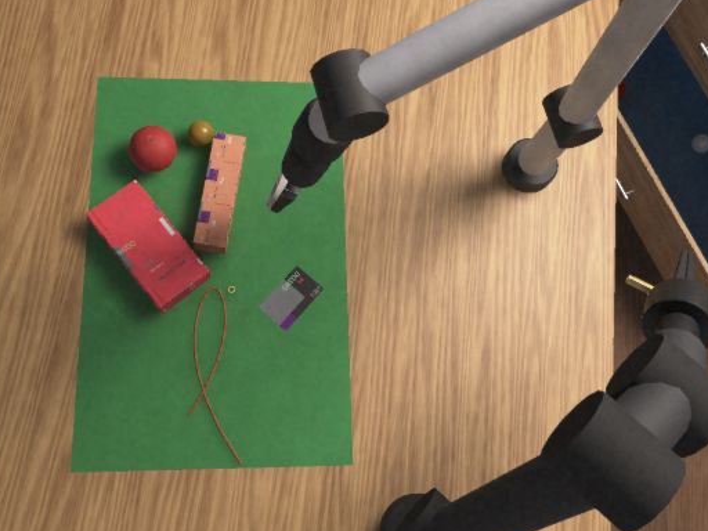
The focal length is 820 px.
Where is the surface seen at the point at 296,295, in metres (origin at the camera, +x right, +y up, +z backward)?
(-0.085, -0.044, -1.211)

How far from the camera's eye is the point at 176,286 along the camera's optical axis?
115.0cm

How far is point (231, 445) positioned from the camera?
44.85 inches

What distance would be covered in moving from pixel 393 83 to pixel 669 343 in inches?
13.99

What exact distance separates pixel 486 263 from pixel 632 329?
84.8 centimetres

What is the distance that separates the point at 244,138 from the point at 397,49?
1.657 feet

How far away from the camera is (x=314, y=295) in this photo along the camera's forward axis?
121.4cm

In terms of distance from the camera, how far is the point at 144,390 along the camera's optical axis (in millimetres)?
1147

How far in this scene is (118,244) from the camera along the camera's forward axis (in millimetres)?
1155

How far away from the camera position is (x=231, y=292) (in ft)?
3.920

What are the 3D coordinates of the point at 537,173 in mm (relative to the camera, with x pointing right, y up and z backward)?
(283, 143, -1268)

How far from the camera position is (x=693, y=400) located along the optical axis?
2.460 ft

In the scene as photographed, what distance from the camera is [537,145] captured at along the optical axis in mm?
1204

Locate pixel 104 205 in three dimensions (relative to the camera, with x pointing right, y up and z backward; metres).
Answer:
(-0.360, 0.087, -1.168)

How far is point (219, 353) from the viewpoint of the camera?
3.838ft

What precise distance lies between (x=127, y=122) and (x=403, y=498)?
2.265ft

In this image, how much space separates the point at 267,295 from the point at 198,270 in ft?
0.363
